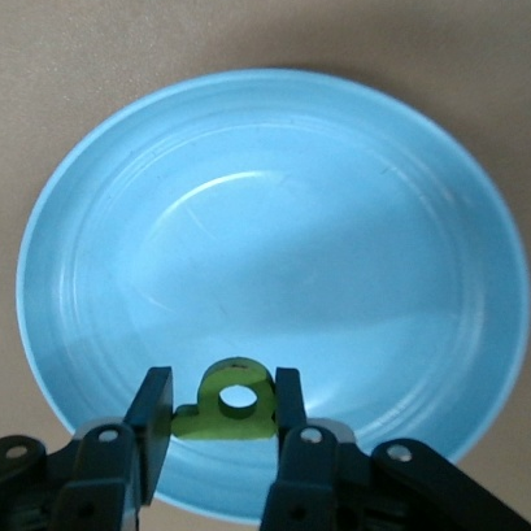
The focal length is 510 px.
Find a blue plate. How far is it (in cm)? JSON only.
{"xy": [279, 218], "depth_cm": 20.5}
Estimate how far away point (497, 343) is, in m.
0.197
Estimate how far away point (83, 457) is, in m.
0.109
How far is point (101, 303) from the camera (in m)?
0.219
